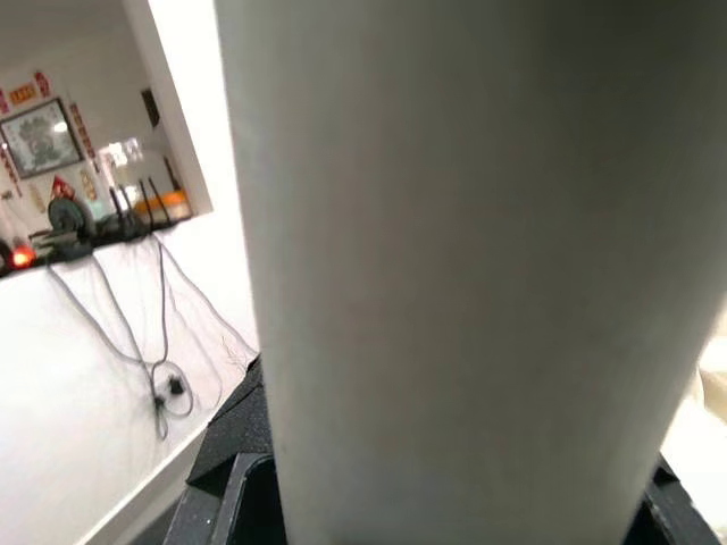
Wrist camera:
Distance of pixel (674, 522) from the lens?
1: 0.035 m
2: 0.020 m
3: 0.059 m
3: 0.059 m
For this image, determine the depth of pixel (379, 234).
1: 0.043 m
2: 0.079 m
1: 0.043 m
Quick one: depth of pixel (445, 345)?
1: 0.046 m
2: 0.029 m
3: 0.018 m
1: 0.046 m
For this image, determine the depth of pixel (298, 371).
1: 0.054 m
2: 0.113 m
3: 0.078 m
1: 0.054 m
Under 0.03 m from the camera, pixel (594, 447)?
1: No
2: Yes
1: No
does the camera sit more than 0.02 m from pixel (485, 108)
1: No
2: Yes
2: Yes
